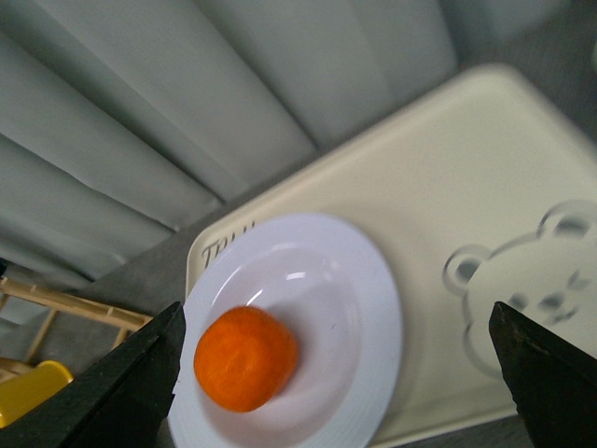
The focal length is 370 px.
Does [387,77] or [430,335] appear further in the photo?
[387,77]

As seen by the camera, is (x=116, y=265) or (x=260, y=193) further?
(x=116, y=265)

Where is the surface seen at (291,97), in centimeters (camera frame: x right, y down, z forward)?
(-0.8, -13.4, 37.8)

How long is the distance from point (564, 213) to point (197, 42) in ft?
0.989

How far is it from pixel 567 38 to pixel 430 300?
25.1 centimetres

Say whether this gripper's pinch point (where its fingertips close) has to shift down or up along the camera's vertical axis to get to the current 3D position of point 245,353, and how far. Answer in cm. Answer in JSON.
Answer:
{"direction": "down", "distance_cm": 6.3}

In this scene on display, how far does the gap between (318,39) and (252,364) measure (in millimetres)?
275

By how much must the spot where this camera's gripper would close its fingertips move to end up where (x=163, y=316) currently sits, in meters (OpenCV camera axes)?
(-0.041, -0.001, -0.010)

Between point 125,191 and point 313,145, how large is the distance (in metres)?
0.217

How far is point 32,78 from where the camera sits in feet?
1.030

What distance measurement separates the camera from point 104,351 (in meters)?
0.461

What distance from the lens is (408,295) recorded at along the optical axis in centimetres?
28.0

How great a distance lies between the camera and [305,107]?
1.277ft

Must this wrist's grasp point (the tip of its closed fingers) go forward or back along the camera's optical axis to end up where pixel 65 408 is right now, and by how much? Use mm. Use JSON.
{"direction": "back", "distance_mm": 38}

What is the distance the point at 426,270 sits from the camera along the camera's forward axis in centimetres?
28.1

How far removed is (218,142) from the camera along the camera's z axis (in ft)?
1.248

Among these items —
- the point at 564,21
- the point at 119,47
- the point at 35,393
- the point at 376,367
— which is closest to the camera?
the point at 376,367

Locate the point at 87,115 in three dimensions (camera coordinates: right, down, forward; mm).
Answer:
(-201, -108, 350)

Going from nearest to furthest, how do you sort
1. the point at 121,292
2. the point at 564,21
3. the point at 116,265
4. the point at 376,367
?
the point at 376,367 < the point at 564,21 < the point at 121,292 < the point at 116,265

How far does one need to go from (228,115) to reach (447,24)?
0.732 feet

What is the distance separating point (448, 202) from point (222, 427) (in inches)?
10.03

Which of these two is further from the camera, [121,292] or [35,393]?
[121,292]

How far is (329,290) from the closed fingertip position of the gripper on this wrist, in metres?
0.224

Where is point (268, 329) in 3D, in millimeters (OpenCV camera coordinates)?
(-22, 73, 269)

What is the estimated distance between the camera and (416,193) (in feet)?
1.051

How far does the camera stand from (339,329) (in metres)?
0.298

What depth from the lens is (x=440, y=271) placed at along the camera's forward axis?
27.4 centimetres
